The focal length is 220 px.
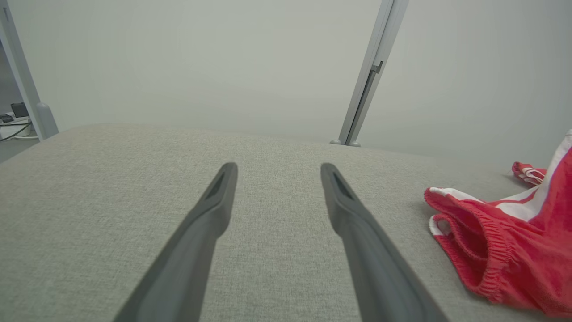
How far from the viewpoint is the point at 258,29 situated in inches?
22.79

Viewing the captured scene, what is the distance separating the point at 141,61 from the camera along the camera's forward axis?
0.617 meters

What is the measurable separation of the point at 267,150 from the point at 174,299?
0.323m

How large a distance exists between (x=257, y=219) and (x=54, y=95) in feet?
2.850

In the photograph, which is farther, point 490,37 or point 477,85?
point 477,85

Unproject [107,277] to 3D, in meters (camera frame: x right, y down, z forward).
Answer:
(-0.143, 0.099, 0.167)

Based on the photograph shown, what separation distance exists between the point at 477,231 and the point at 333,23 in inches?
22.03

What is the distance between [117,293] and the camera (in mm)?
160

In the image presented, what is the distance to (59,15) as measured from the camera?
55.1cm

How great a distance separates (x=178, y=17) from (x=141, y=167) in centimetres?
47.4

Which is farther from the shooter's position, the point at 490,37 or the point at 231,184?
the point at 490,37

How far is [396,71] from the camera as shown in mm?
642

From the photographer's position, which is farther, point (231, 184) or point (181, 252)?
point (231, 184)

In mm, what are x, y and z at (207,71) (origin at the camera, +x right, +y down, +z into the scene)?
(-228, -238, 633)

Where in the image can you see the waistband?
[487, 250]

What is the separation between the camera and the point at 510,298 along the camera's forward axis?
0.171 m

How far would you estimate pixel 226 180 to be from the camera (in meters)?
0.092

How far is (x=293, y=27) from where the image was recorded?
1.893ft
